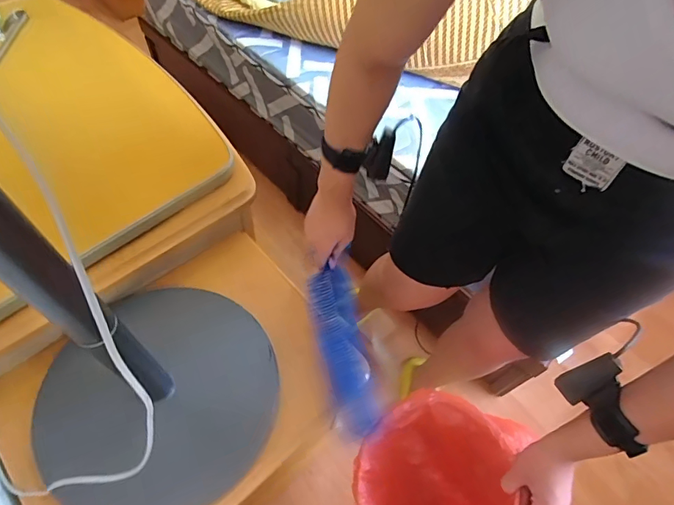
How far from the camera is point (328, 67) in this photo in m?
1.14

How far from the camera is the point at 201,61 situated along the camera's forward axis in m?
1.38

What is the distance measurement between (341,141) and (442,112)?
703 millimetres

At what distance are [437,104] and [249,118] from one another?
0.57m

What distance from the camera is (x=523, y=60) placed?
1.370ft

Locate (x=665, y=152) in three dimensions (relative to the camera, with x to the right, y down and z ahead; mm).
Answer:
(274, -83, 355)

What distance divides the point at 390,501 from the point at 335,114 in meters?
0.55

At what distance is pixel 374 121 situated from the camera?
1.703ft

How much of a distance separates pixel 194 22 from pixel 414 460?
129.4 centimetres

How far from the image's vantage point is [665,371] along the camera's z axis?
427 mm

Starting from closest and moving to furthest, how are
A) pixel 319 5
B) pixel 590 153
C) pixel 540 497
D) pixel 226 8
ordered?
pixel 590 153, pixel 540 497, pixel 319 5, pixel 226 8

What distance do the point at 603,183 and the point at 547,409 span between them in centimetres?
88.6

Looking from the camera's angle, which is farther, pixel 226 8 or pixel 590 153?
pixel 226 8

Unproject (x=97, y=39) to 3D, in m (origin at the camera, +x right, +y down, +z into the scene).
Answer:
(-0.481, -0.428, 0.854)

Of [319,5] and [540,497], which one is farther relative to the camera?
[319,5]

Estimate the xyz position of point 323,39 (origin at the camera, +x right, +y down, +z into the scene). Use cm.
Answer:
(-3.6, -57.1, 114.1)

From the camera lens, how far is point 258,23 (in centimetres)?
115.0

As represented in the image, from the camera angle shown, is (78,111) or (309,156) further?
(309,156)

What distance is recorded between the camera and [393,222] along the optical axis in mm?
1102

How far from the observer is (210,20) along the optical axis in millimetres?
1227

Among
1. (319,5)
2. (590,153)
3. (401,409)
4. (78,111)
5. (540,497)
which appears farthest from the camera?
(319,5)

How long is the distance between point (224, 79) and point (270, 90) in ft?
0.82

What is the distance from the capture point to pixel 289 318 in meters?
0.74
